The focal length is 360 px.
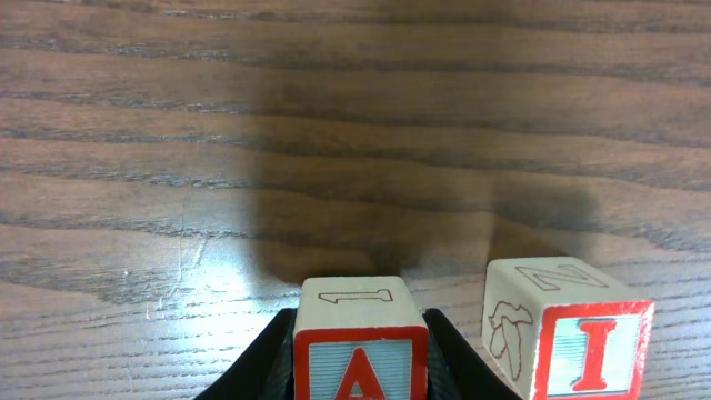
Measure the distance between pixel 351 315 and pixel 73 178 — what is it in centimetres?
8.4

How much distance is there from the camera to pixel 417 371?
0.082 meters

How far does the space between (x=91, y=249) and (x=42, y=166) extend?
2.5cm

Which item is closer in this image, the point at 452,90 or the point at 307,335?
the point at 307,335

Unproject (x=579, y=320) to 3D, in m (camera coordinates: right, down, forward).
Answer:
(0.054, 0.029, 0.087)

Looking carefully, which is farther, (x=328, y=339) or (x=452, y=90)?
(x=452, y=90)

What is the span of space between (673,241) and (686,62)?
2.24 inches

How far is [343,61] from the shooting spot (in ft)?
0.322

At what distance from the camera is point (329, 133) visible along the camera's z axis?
0.102 m

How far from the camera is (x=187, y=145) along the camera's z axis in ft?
0.323

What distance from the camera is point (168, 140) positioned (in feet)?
0.320

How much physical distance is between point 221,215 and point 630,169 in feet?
0.414

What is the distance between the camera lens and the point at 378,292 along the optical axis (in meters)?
0.097

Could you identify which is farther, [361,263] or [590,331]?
[361,263]

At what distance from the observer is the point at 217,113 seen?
0.320 feet

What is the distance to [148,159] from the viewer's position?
0.098m

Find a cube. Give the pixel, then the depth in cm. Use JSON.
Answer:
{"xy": [361, 347], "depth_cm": 8.0}

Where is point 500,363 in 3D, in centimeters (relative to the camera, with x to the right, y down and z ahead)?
(4.1, 4.8, 10.4)
